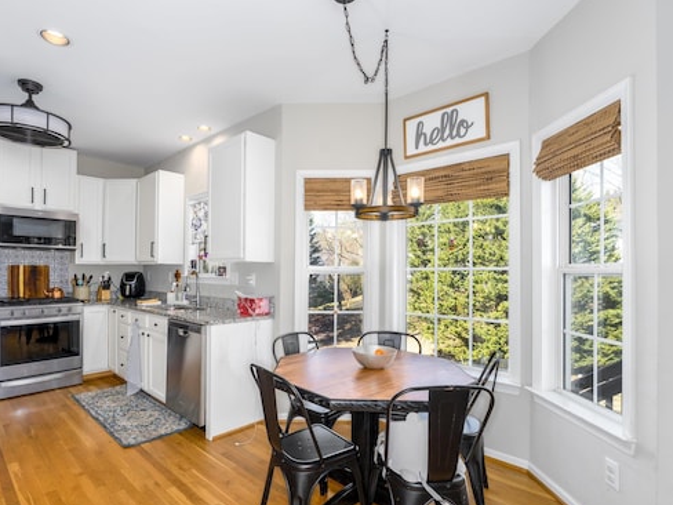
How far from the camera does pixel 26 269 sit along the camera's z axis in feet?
13.8

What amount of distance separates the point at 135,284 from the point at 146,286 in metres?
0.27

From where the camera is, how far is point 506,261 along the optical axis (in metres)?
2.79

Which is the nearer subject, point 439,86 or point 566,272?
point 566,272

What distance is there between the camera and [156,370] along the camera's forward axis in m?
3.48

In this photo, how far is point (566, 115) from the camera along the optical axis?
235cm

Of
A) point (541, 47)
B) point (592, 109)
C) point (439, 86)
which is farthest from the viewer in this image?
point (439, 86)

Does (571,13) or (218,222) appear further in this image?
(218,222)

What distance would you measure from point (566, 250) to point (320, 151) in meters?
2.02

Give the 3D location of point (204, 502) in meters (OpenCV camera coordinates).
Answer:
(-0.78, 1.47, 2.08)

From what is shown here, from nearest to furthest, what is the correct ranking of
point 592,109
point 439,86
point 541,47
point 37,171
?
point 592,109
point 541,47
point 439,86
point 37,171

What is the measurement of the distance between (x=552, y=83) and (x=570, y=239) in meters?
0.98

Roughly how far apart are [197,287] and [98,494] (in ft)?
7.18

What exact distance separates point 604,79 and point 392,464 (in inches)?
87.9

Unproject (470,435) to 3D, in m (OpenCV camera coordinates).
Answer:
(0.72, 0.99, 2.05)

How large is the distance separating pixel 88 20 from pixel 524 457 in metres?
3.97

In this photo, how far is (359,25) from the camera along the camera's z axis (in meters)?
2.37

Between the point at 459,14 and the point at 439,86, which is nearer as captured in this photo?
the point at 459,14

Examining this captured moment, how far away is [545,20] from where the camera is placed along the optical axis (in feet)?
7.93

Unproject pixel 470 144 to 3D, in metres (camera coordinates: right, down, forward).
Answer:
(0.99, -0.80, 2.91)

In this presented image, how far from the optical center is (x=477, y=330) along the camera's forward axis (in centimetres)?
292

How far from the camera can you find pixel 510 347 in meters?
2.70

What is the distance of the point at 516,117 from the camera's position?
273cm
